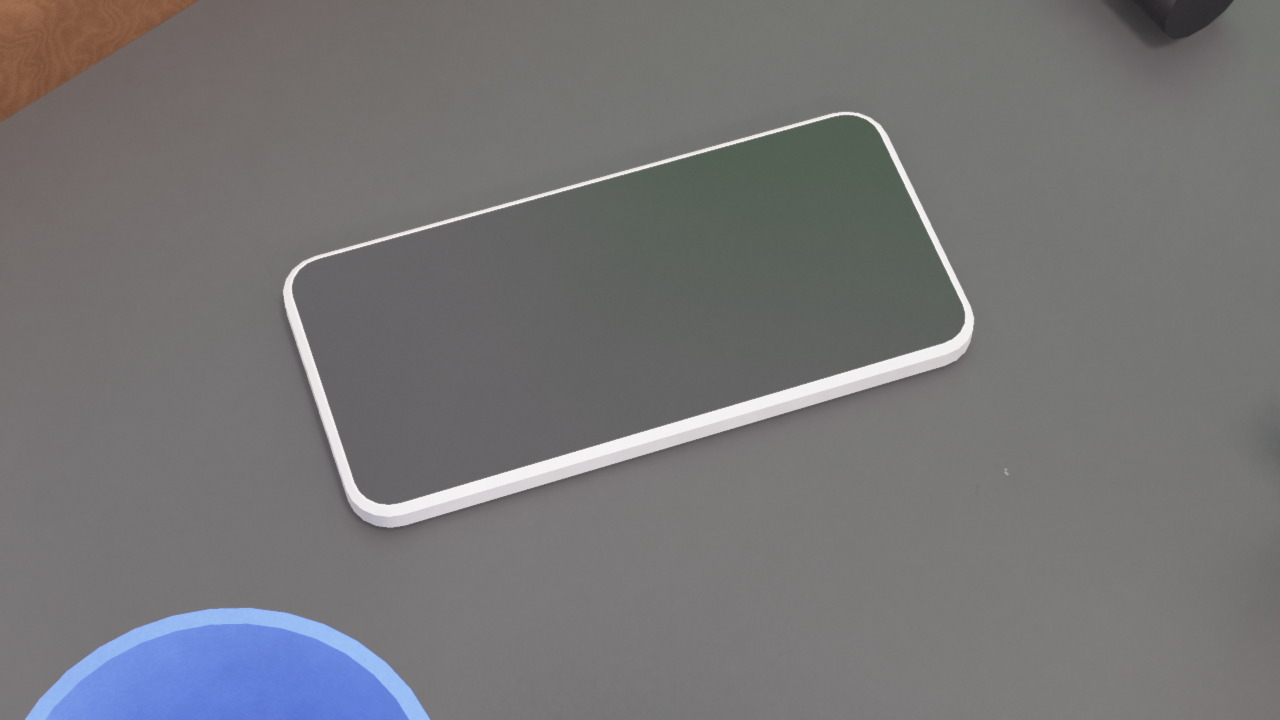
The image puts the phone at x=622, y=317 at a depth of 61.2 centimeters.
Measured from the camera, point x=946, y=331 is 61.1 centimeters away.
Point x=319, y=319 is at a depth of 61.1 centimeters.
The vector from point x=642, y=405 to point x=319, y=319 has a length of 7.6 centimeters.
